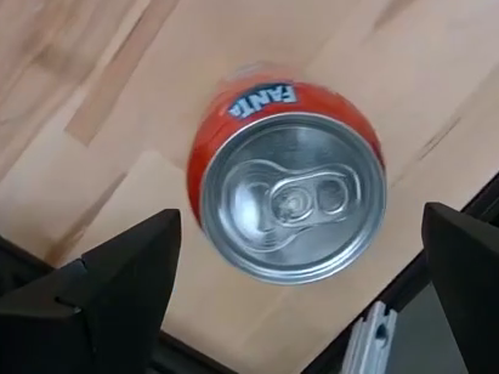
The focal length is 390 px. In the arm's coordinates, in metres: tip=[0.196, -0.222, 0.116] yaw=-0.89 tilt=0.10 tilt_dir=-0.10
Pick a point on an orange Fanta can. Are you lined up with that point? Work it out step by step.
Orange Fanta can: at (287, 185)
Spot straight below the gripper: (291, 219)
Offset right in the picture ≈ -0.002 m
Offset up in the picture ≈ 0.010 m
Picture right, in the arm's axes = (cos(yaw), sin(yaw)) = (cos(-0.89), sin(-0.89)) = (0.629, -0.777)
Picture up, in the arm's axes = (-sin(yaw), cos(yaw)) = (0.777, 0.629)
Move = offset right × picture right + offset up × picture up = -0.002 × (0.629, -0.777) + 0.010 × (0.777, 0.629) = (0.007, 0.008) m
New position = tip + move = (0.196, -0.222) + (0.007, 0.008) = (0.203, -0.214) m
Distance to move = √(0.007² + 0.008²) = 0.011 m
Lined up (within 0.02 m)? 0.011 < 0.02, so yes
